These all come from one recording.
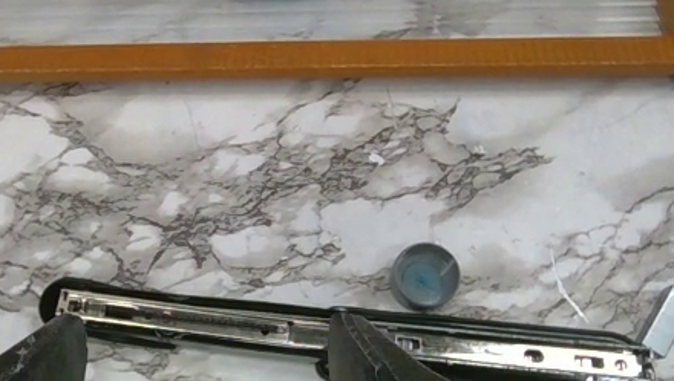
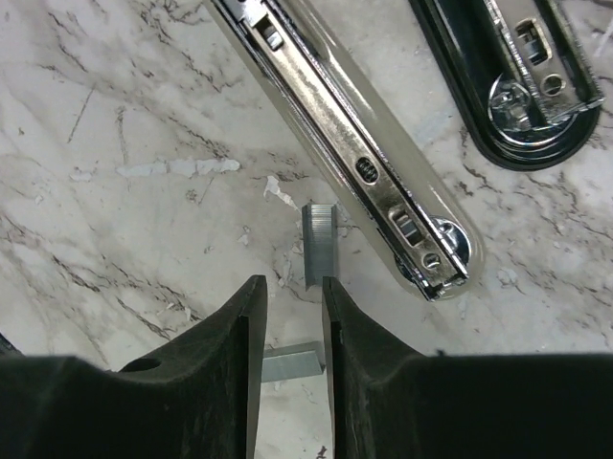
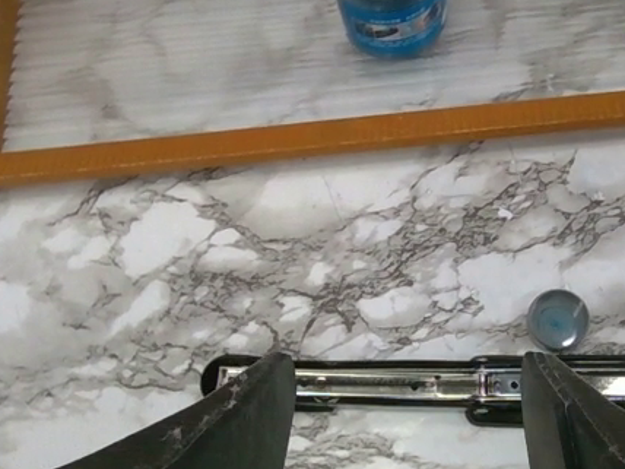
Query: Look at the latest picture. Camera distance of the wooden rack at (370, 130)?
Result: 36.8 centimeters
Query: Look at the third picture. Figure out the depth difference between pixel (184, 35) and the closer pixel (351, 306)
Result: 9.0 centimeters
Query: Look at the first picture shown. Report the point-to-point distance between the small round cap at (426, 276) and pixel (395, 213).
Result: 3.7 centimeters
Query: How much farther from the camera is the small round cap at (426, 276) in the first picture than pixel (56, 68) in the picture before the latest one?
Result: 15.2 centimeters
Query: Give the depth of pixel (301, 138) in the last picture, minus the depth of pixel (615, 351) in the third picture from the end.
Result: 6.0 centimeters
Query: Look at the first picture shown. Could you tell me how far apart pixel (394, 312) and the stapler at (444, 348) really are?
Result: 3.4 centimeters
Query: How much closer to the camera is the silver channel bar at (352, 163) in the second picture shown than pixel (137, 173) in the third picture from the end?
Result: 21.4 centimeters
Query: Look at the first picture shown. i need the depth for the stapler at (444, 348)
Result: 30.5 centimeters
